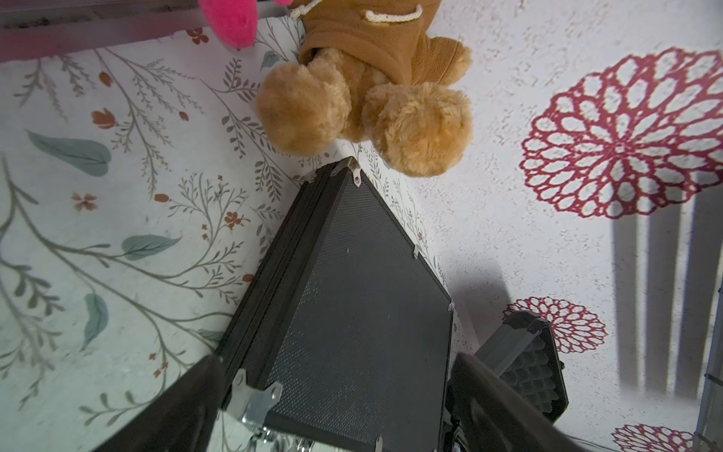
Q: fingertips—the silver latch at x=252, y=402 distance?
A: 7.3 centimeters
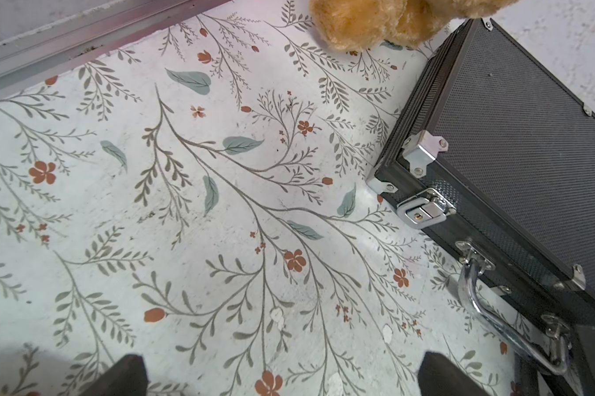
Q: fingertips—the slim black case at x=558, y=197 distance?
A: 25.1 centimeters
